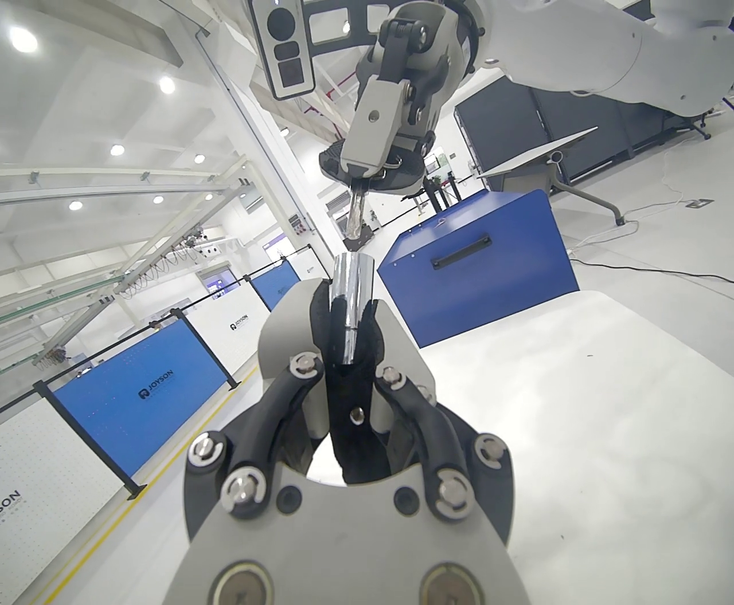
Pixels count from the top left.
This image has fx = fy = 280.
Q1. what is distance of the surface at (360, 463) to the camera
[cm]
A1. Roughly 10.5 centimeters from the viewpoint.

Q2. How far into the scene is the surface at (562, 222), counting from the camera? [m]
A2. About 2.604 meters from the camera.

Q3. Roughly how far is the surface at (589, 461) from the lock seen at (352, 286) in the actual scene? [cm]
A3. Best guess: 34.5 centimeters.

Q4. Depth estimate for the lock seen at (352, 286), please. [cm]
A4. It's 11.9 centimeters away.

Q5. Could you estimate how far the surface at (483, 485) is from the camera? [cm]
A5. Its depth is about 6.4 centimeters.

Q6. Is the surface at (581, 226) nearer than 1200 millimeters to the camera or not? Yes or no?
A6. no

